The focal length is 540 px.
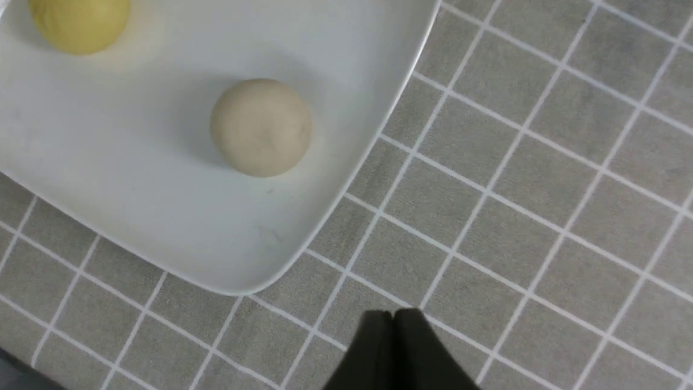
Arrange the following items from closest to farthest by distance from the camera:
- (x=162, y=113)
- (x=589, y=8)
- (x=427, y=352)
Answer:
1. (x=427, y=352)
2. (x=589, y=8)
3. (x=162, y=113)

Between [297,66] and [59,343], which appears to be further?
[59,343]

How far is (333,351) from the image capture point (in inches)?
12.44

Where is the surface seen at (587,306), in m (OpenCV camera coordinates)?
(0.133, 0.061, 0.295)

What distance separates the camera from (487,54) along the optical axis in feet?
1.003

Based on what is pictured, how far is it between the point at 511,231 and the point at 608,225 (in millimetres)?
52

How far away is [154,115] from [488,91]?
0.196 m

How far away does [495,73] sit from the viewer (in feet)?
1.001

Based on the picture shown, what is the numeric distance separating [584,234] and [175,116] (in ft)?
0.803

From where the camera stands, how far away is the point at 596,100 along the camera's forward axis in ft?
0.973

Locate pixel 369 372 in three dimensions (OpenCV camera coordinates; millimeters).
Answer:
(4, 29, 87)

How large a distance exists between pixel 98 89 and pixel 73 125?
0.087 feet

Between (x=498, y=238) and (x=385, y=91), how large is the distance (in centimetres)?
10.3

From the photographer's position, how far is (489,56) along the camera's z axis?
30.6cm

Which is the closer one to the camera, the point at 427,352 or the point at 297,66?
the point at 427,352

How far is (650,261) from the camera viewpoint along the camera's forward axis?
0.290 meters

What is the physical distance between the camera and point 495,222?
0.996 ft

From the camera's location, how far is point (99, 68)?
0.336 m

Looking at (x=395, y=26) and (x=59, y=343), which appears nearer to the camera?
(x=395, y=26)

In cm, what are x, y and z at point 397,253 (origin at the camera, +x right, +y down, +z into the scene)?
(2.9, 3.4, 31.2)

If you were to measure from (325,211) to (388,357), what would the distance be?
0.676 ft

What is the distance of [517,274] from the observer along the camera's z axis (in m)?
0.301

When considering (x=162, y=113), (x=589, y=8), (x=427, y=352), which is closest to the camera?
(x=427, y=352)
